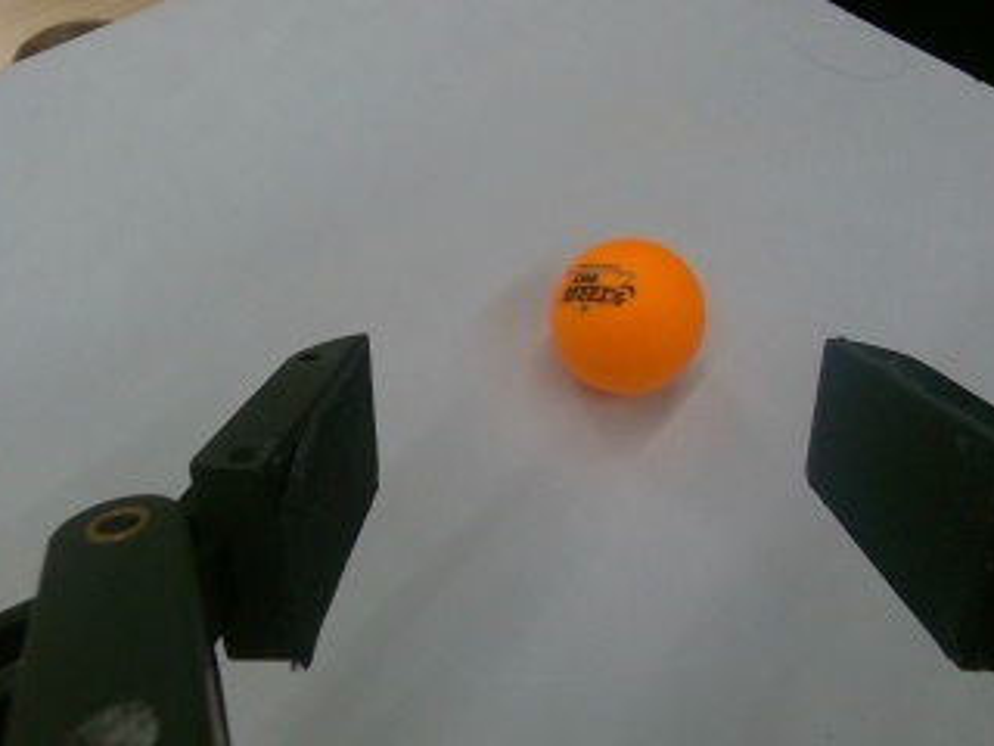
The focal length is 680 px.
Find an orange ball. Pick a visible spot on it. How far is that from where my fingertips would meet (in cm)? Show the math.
Where the fingertips would meet: pixel (585, 385), depth ≈ 11.2 cm
Orange ball: pixel (629, 296), depth ≈ 15.9 cm
Forward = object depth - fingertip depth = 15.9 - 11.2 = 4.7 cm
Right of the fingertips ≈ 1.5 cm
Down from the fingertips ≈ -2.0 cm
Total distance = √(forward² + right² + down²) = √(4.7² + 1.5² + (-2.0)²) = 5.3 cm
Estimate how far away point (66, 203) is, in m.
0.20
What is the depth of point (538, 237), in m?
0.21
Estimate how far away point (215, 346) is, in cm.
18.0
